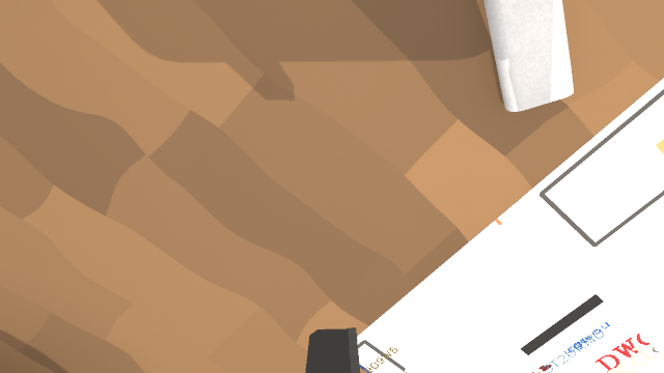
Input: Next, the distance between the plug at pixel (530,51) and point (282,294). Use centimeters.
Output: 10.3
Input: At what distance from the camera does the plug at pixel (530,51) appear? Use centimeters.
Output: 12.5
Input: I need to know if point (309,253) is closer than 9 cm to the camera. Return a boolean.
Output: false
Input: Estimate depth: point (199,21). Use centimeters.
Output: 13.0
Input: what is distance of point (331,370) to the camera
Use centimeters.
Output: 6.9
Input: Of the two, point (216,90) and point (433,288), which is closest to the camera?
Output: point (216,90)
